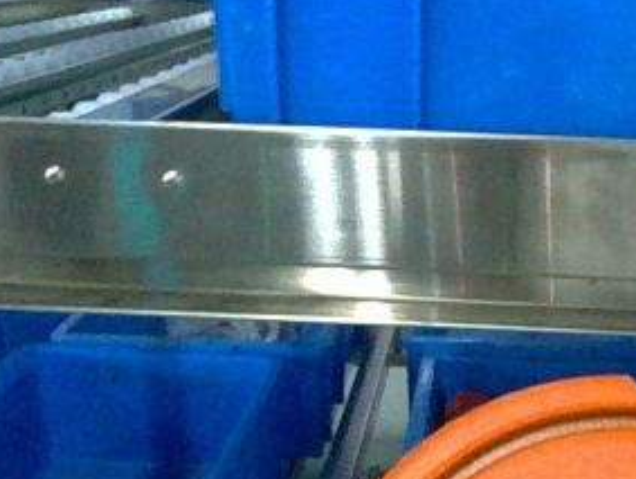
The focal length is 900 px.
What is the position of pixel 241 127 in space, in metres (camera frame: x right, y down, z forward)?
(-0.033, -0.051, 0.432)

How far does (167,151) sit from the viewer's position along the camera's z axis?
442 mm

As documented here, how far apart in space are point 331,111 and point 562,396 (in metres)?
0.375

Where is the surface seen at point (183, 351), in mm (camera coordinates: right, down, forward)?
(-159, 138, 1129)

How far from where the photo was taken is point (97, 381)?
45.01 inches

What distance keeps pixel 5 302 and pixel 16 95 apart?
37.8cm

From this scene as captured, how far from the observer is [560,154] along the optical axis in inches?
15.84

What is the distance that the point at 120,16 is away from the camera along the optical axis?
1318 mm

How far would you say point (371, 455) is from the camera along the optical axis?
1197mm

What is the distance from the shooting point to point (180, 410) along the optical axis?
1.132 m

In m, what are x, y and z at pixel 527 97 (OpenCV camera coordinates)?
(0.096, -0.065, 0.412)

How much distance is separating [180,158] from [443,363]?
712 millimetres

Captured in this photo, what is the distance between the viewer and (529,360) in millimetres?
1070

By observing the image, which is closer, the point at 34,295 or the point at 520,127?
the point at 520,127

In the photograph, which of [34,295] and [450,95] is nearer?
[450,95]

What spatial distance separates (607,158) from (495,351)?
0.712 m

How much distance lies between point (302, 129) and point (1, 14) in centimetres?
90.7

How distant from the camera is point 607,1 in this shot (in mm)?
390

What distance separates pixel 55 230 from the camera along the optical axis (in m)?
0.472
